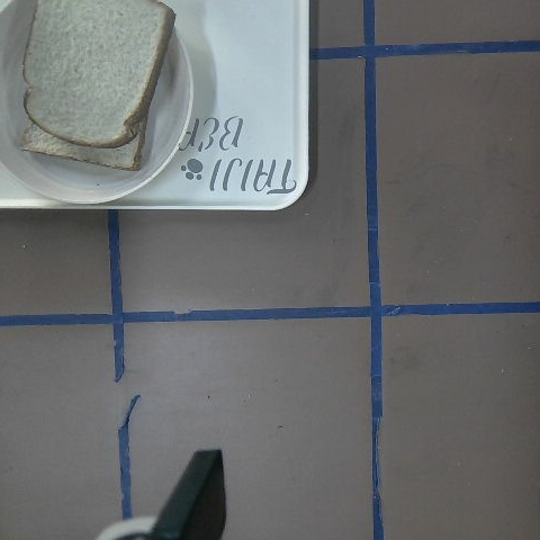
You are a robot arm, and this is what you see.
Operator: For the hand to aim right at the bread near (95, 53), up or down according to its camera?
Robot: Up
Operator: Where does the bread near (95, 53) sit, left or right, with respect to the gripper?
Robot: Left
Operator: In gripper-forward terms, how far away is the bread near (95, 53) from the tips? Measure in cm. No need to be exact.
Robot: 30 centimeters
